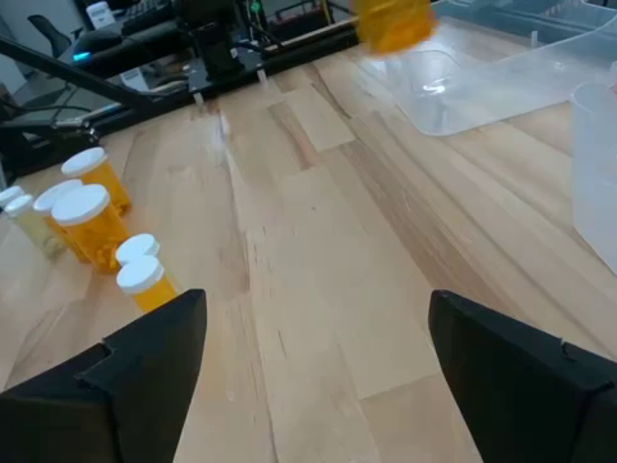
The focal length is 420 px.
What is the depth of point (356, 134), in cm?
43.1
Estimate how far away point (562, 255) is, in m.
0.241
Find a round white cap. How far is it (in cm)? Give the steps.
Pixel: (90, 158)
Endpoints: (62, 173), (105, 152)
Size in the image = sqrt((105 - 62)^2 + (173 - 152)^2) = 48 px
Actual size ≈ 4.4 cm
Distance = focal length * actual size / size in the image = 420 * 4.4 / 48 = 38.5 cm
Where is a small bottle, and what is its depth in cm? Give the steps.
Pixel: (142, 281)
Endpoints: (128, 294), (163, 273)
Size in the image = sqrt((163 - 128)^2 + (294 - 273)^2) = 41 px
Actual size ≈ 2.3 cm
Distance = focal length * actual size / size in the image = 420 * 2.3 / 41 = 23.6 cm
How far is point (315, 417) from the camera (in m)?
0.208
